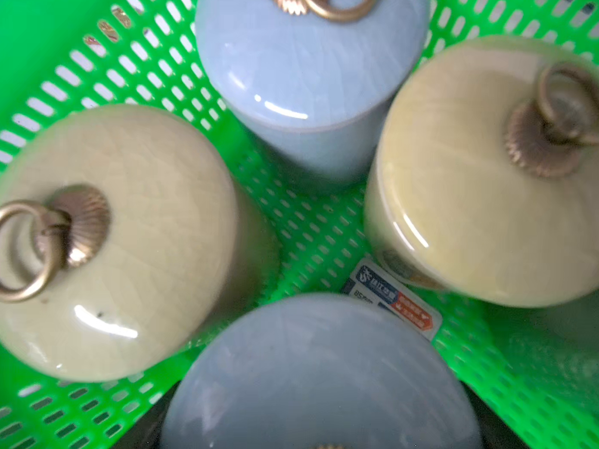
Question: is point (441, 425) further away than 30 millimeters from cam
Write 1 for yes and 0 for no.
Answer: 1

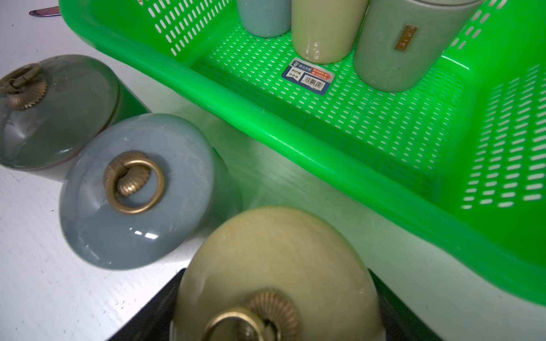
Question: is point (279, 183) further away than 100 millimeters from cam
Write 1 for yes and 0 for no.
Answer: 1

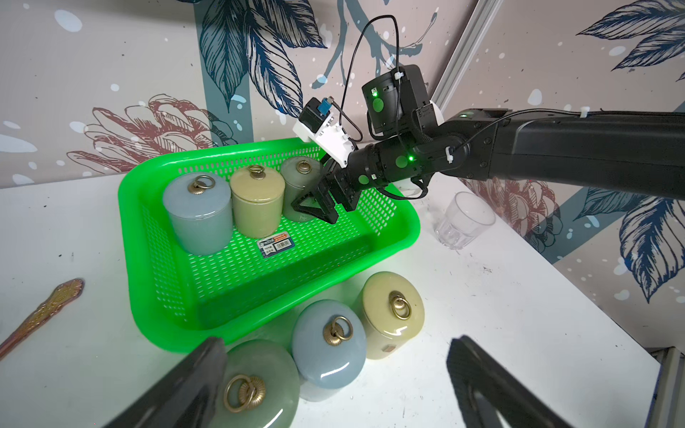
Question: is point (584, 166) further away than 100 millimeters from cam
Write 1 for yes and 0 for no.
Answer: 1

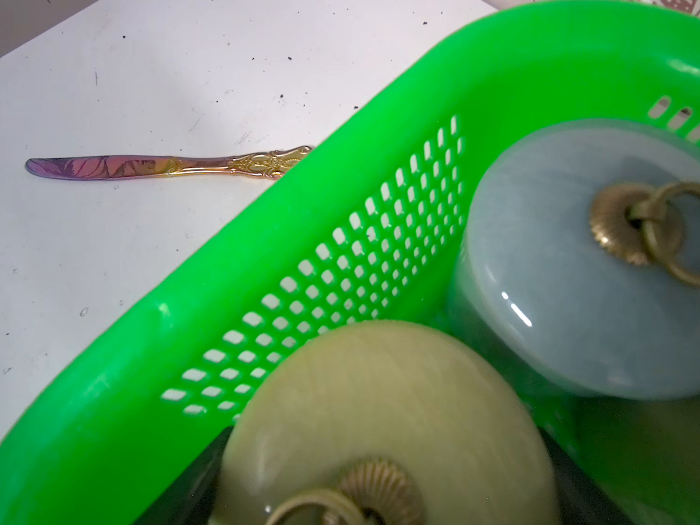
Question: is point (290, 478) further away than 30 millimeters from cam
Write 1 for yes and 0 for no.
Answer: 1

